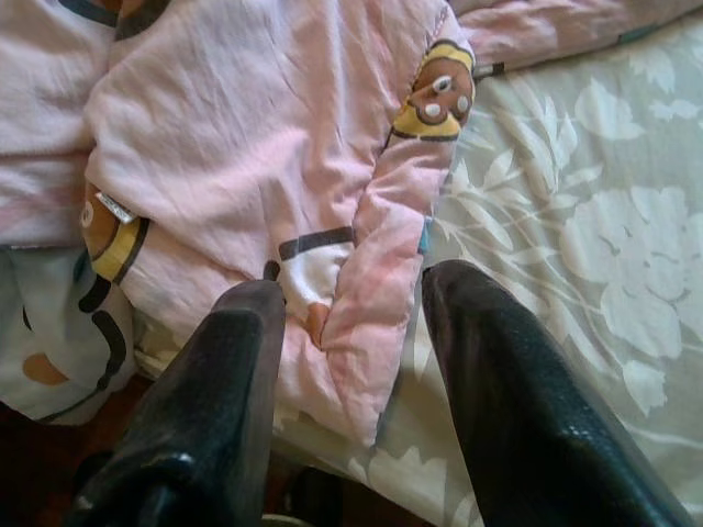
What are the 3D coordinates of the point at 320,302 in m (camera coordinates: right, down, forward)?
(-0.017, 0.026, 0.271)

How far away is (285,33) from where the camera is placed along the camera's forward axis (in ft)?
0.90

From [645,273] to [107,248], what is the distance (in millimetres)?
335

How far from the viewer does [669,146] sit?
32.6cm

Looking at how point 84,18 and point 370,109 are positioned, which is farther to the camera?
point 370,109

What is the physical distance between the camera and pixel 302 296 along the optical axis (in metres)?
0.27

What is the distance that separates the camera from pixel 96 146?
0.23 metres

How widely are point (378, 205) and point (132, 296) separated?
15.4 centimetres

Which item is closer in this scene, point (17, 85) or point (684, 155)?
point (17, 85)

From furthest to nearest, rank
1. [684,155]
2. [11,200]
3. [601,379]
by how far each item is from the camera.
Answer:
[684,155], [601,379], [11,200]

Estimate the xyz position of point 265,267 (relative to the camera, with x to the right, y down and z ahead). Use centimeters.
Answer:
(-5.0, 0.4, 26.6)

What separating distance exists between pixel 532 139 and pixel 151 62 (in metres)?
0.26

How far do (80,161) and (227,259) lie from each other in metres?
0.09

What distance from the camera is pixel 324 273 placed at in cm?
27.4

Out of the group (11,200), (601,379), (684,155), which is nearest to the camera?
(11,200)

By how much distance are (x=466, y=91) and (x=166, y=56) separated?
18.9cm

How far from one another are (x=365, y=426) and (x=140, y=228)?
0.17m

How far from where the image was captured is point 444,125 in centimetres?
29.4

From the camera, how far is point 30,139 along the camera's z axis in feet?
0.74

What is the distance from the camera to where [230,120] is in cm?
25.2

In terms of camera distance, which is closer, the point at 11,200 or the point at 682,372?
the point at 11,200

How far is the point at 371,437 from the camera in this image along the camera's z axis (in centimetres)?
26.1

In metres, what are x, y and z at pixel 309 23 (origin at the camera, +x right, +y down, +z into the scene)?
(-0.025, -0.151, 0.279)
